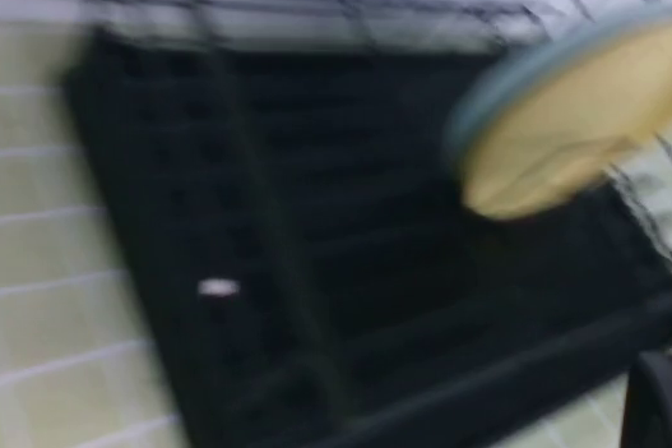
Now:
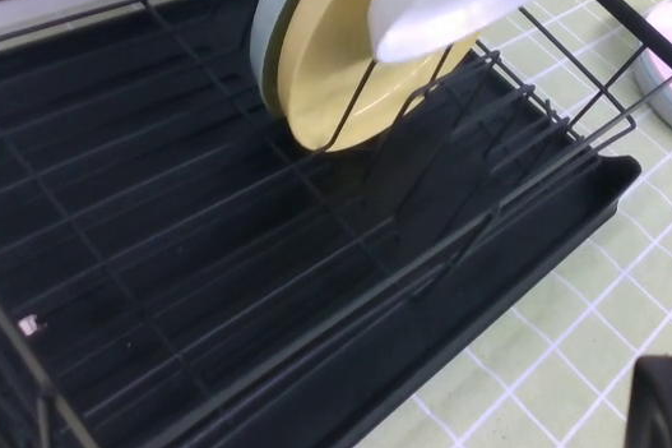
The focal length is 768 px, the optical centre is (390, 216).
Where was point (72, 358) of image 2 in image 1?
[248, 325]
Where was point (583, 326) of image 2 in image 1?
hidden
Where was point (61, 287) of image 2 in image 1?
[249, 262]
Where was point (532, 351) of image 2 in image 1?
[605, 443]
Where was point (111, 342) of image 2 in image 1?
[279, 322]
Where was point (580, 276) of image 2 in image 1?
hidden
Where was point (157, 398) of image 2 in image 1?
[308, 382]
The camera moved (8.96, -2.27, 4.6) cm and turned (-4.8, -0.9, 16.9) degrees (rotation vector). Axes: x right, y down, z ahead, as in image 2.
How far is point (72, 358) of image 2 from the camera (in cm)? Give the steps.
In image 1: (248, 325)
Lens distortion: small
Without the rotation = (248, 325) rotated by (4.8, 0.9, -16.9) degrees = (290, 295)
Disparity in x = 290 - 72 = 218 px
Pixels from centre = 290 - 390 = -100 px
Depth = (focal length * move right - pixels from centre * move ahead) / disparity = (768 * 8.96 - (-100) * 4.6) / 218 = (6881.28 - (-460)) / 218 = 7341.28 / 218 = 33.7 cm
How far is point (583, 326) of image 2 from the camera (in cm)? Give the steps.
In image 1: hidden, so can't triangulate
Estimated depth: about 47.0 cm
